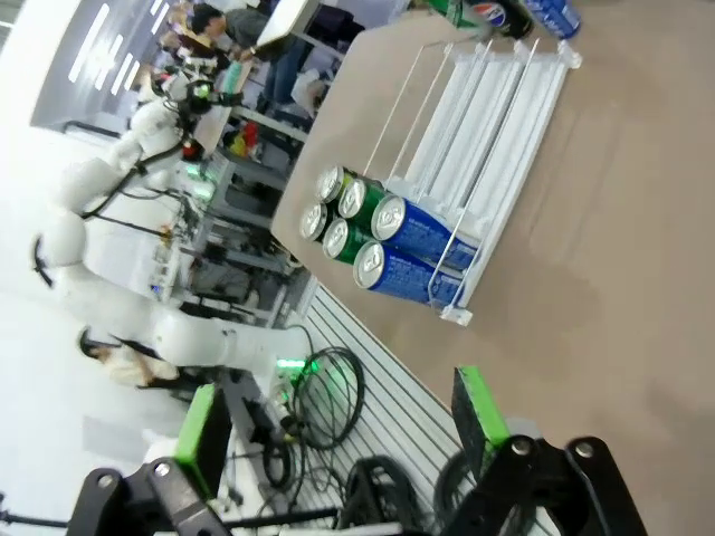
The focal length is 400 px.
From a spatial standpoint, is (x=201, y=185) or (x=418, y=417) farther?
(x=201, y=185)

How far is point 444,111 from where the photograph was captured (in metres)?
0.593

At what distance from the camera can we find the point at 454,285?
0.467m

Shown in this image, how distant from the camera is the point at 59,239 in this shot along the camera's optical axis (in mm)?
673

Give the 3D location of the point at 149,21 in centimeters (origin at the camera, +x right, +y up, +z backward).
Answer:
(-353.0, 433.3, -511.2)

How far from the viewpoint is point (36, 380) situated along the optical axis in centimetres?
262.6

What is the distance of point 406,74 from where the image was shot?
0.714 metres

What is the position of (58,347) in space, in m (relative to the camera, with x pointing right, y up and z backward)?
(-2.888, -0.645, -3.074)

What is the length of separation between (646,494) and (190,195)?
265.0cm

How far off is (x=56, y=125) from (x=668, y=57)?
226.61 inches

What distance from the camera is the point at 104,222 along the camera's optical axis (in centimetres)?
283.5

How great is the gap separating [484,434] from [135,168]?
3.393ft

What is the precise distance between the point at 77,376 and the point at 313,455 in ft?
10.620

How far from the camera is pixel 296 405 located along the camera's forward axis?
3.177ft

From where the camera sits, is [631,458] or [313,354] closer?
[631,458]

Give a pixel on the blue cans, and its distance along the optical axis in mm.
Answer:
(419,251), 433 mm

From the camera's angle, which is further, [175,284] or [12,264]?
[12,264]

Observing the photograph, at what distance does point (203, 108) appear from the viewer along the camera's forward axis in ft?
2.789
